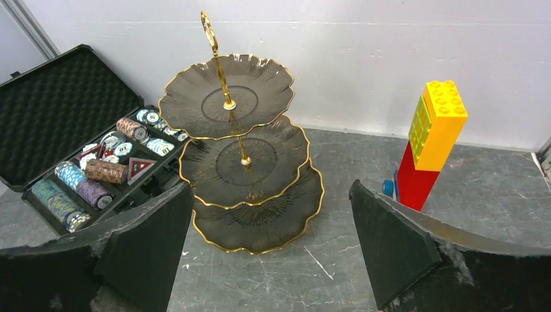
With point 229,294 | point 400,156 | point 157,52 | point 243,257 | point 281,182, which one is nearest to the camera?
point 281,182

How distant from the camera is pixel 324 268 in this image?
1.464 feet

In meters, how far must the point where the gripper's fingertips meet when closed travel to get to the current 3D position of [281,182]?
0.256

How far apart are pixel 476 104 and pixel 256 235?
0.485 metres

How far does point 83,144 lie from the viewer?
64.7cm

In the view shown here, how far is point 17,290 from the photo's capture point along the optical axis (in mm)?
53

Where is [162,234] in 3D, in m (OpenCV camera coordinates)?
(-0.044, 0.030, 0.110)

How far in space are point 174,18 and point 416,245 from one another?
65.5cm

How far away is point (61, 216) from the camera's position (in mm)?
499

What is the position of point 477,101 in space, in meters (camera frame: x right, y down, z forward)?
(0.390, -0.107, 0.532)

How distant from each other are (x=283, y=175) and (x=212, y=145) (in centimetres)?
14.3

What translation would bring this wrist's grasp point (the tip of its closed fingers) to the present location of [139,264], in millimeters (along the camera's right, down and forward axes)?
(-43, 18, -58)

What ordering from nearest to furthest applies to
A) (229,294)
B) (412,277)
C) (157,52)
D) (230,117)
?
(412,277)
(230,117)
(229,294)
(157,52)

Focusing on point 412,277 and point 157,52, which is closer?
point 412,277

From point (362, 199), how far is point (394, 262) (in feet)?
0.123

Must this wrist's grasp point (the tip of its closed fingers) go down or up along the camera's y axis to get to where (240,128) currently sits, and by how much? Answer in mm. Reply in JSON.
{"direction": "up", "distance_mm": 50}

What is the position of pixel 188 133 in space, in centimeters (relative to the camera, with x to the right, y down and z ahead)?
(-9.6, -2.6, 31.5)

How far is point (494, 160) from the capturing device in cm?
54.7

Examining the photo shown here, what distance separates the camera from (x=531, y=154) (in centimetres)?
54.7

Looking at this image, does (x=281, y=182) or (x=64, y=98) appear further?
(x=64, y=98)

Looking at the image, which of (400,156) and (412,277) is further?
(400,156)

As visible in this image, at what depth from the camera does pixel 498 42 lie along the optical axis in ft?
1.486

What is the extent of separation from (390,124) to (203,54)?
0.454 m

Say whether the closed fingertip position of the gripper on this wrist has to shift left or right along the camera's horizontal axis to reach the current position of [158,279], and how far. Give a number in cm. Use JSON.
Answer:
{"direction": "left", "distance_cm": 4.3}

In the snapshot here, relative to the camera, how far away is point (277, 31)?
552 mm

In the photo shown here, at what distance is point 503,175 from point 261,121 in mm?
493

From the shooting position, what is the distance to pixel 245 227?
0.488m
